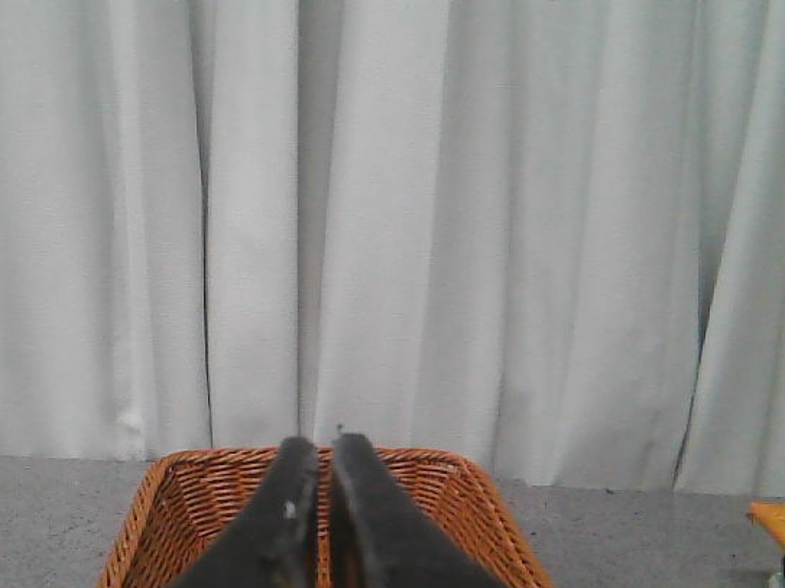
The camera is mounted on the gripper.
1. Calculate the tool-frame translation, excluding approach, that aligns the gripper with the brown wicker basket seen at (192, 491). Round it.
You'd move 9 centimeters left and 23 centimeters down.
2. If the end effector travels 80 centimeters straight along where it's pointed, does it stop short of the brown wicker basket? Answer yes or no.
No.
